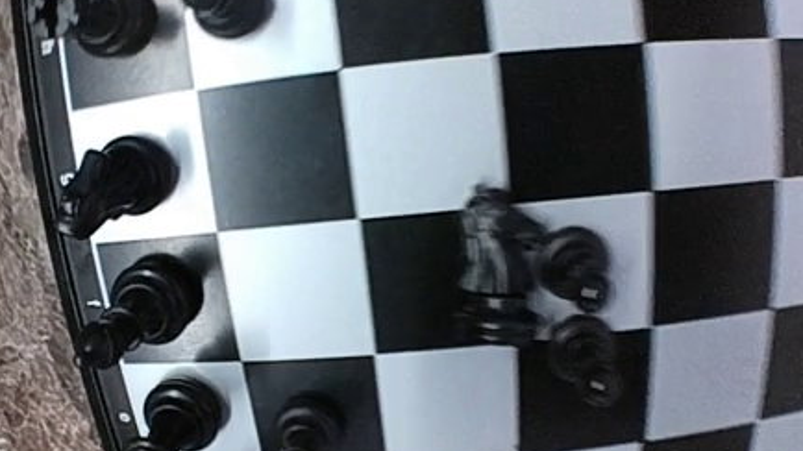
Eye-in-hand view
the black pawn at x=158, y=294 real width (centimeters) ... 1.5
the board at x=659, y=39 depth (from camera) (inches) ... 4.7
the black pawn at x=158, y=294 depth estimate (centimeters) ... 13.4
